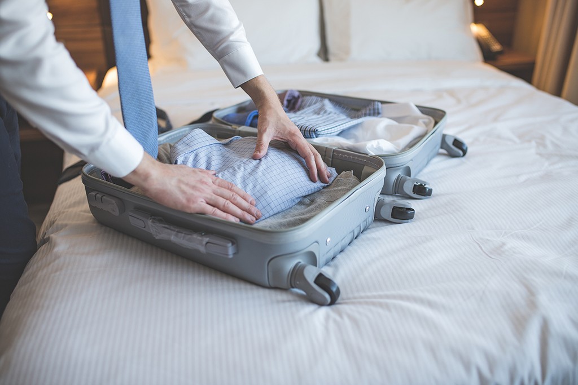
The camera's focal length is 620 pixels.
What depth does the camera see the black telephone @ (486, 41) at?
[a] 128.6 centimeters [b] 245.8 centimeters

b

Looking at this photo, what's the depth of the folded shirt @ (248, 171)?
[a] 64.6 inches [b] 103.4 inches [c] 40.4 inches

c

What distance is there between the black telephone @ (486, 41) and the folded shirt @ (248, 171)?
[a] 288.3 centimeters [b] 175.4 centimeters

b

